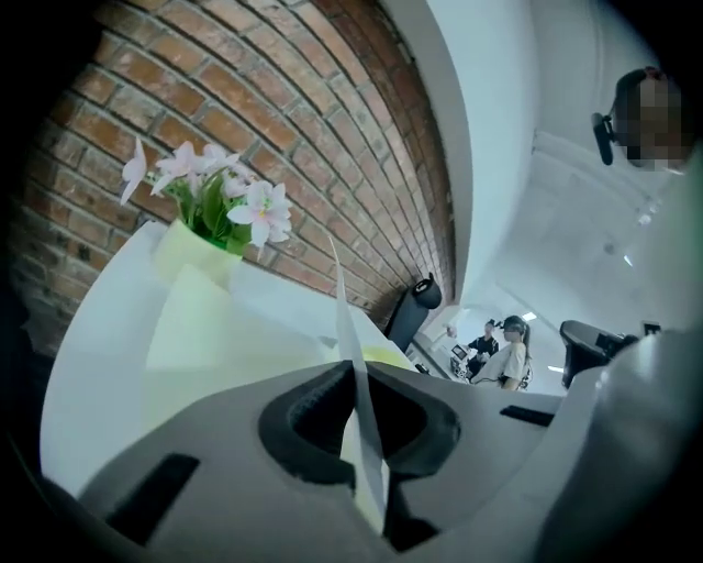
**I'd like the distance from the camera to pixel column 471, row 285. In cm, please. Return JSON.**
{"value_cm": 193.9}

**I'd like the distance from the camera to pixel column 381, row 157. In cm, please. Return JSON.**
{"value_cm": 40.0}

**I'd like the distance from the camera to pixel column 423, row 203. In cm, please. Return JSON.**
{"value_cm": 62.3}

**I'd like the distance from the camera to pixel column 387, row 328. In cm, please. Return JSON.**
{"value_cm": 85.3}

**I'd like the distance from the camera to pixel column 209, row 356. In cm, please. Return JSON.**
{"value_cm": 14.9}

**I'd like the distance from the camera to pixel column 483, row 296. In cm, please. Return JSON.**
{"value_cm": 220.8}

